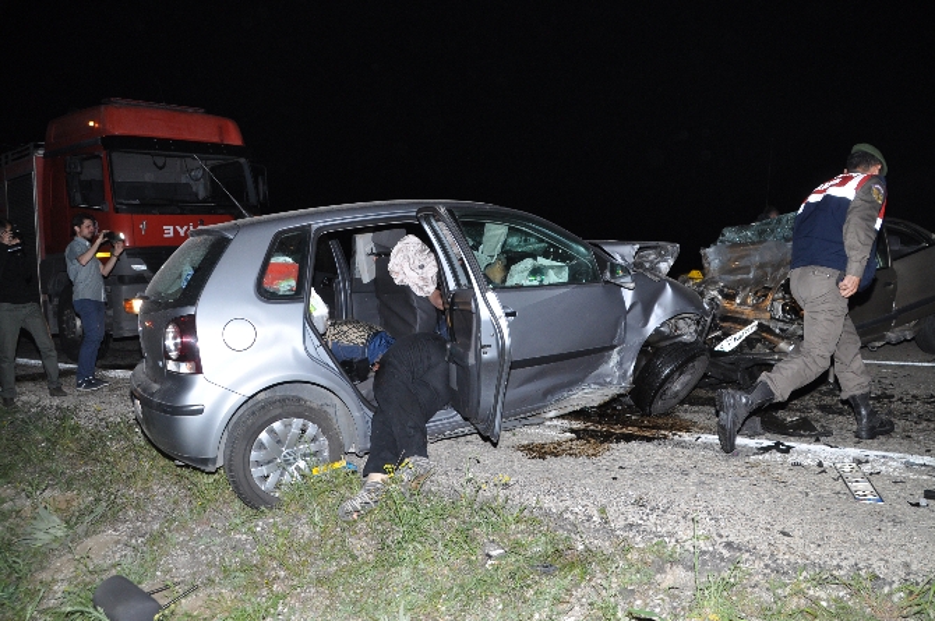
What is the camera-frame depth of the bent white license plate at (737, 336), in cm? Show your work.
Edges: (714, 350), (758, 321)
Real size across the line of sight ≈ 40.3 cm
Size in pixels = √((758 − 714)² + (350 − 321)²) = 53 px
Focal length ≈ 690 px
Depth = focal length × real size / size in pixels = 690 × 40.3 / 53 = 524.7 cm
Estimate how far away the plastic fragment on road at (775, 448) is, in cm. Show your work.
Edges: (757, 447), (793, 448)
Real size across the line of sight ≈ 23.6 cm
Size in pixels = √((793 − 757)² + (448 − 447)²) = 36 px
Depth = focal length × real size / size in pixels = 690 × 23.6 / 36 = 452.3 cm
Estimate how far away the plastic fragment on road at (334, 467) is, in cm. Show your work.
Edges: (310, 472), (358, 466)
Real size across the line of sight ≈ 26.0 cm
Size in pixels = √((358 − 310)² + (472 − 466)²) = 48 px
Depth = focal length × real size / size in pixels = 690 × 26.0 / 48 = 373.8 cm
